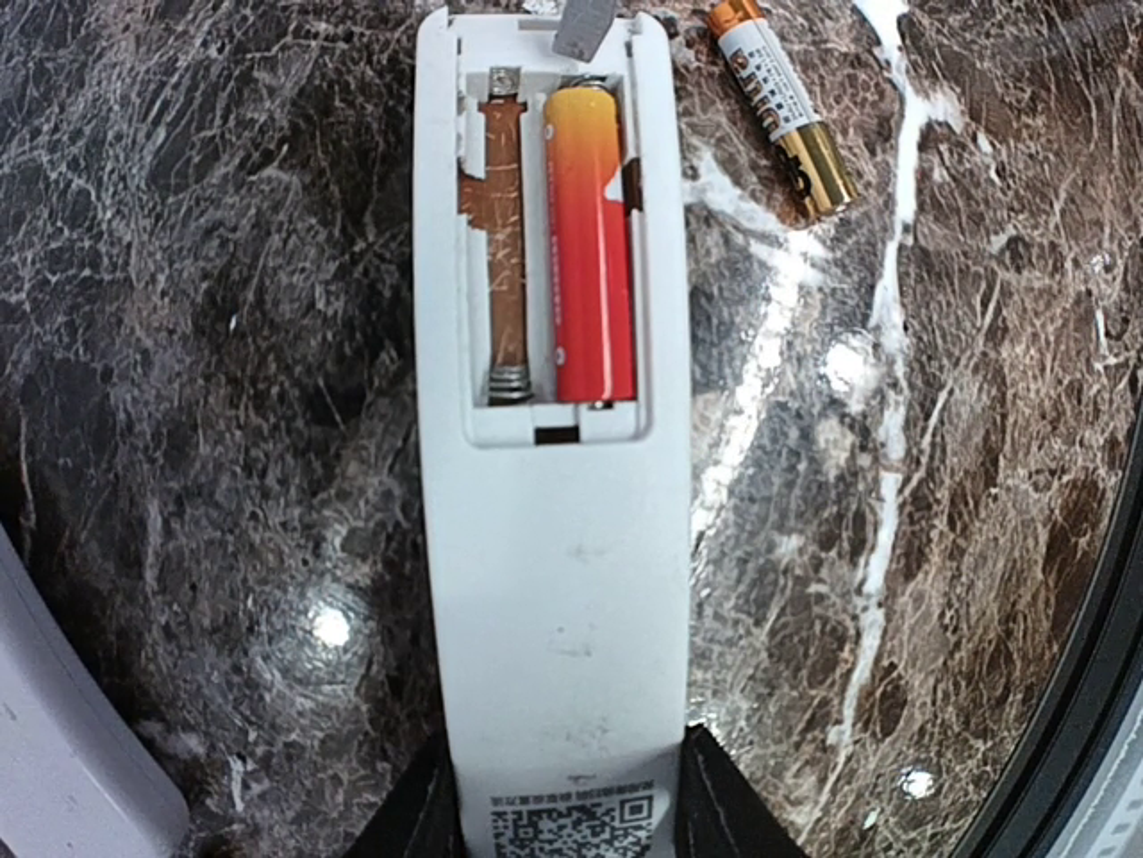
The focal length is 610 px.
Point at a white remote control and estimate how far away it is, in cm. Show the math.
Location: (554, 537)
Endpoints: (419, 434), (688, 427)
Apparent span = sqrt((688 - 419)^2 + (434 - 427)^2) = 269 px
Physical span ≈ 3.4 cm
Depth = focal length * physical span / apparent span = 610 * 3.4 / 269 = 7.7 cm
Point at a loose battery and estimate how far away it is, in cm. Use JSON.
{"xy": [781, 108], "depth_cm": 8.9}
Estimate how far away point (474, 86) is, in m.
0.07
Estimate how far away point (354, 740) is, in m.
0.10
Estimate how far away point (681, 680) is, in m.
0.08
